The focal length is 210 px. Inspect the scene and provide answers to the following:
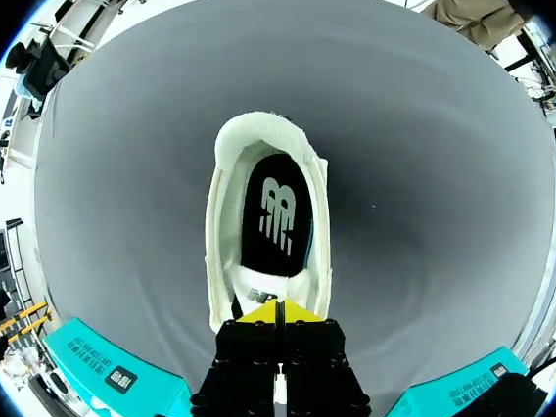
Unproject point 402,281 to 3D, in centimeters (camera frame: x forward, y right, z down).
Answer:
(19.7, 14.5, 8.2)

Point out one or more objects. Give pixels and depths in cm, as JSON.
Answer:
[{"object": "tongue", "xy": [258, 293], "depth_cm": 12.9}, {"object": "shoe", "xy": [264, 137], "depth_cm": 10.6}]

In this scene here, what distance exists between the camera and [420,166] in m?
0.188

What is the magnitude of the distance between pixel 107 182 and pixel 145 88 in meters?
0.147

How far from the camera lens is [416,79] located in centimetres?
17.9

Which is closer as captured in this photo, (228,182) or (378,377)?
(228,182)

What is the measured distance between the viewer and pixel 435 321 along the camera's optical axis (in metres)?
0.195

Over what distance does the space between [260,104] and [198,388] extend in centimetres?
44.2

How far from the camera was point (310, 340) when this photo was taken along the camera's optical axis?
0.072 m

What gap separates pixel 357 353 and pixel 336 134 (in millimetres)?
270

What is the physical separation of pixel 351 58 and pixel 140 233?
0.340m

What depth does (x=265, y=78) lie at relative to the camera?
0.198 metres

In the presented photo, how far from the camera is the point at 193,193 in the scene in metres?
0.214

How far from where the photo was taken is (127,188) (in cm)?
22.4

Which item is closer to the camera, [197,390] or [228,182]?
[228,182]

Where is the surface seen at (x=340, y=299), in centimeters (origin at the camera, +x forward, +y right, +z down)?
(20.6, 6.9, 9.9)

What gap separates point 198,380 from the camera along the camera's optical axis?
0.236m

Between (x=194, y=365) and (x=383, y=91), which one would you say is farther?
(x=194, y=365)
